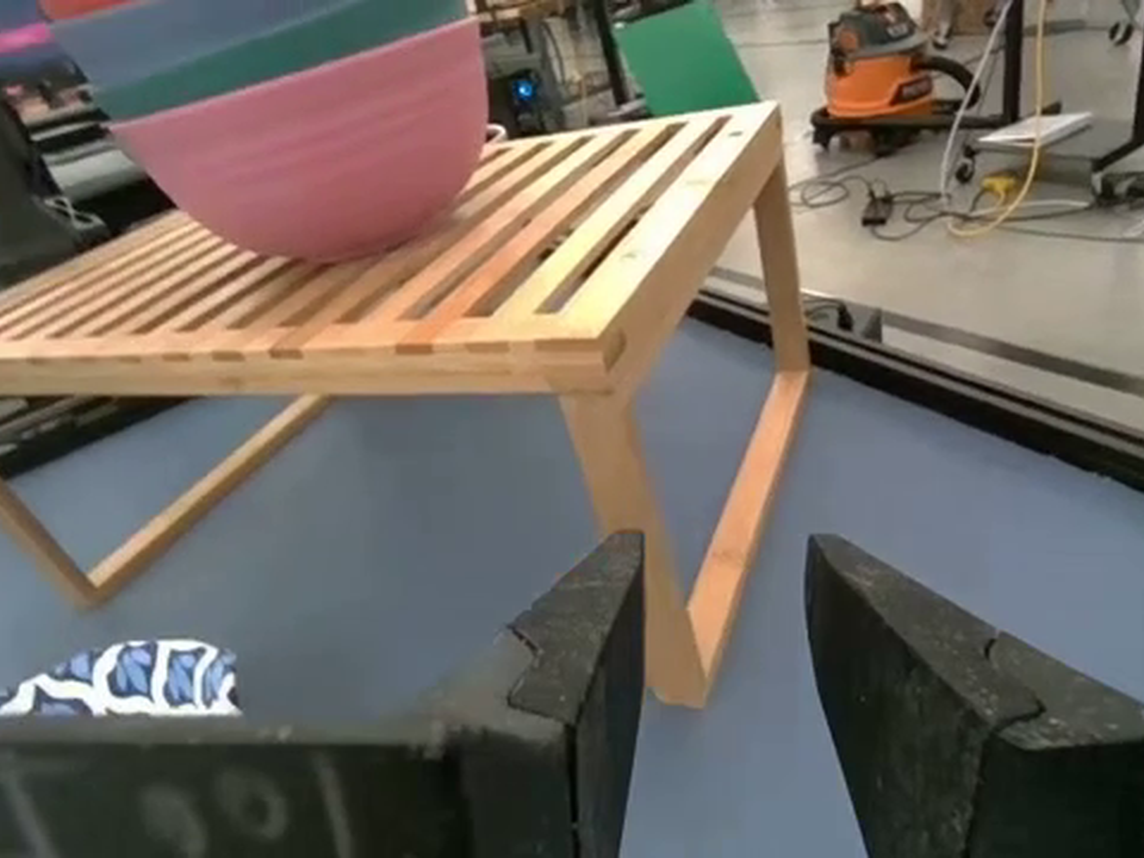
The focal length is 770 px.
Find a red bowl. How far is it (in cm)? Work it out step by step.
Pixel: (315, 163)
Edge pixels: (181, 207), (484, 116)
Size in the image = sqrt((484 - 181)**2 + (207 - 116)**2) = 316 px
Actual size ~ 12.2 cm
Distance from the camera = focal length * actual size / size in the image = 770 * 12.2 / 316 = 29.7 cm
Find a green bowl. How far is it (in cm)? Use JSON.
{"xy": [125, 103], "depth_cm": 26.8}
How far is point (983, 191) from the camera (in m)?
2.649
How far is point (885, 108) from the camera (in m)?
2.889
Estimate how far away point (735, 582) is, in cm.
35.0
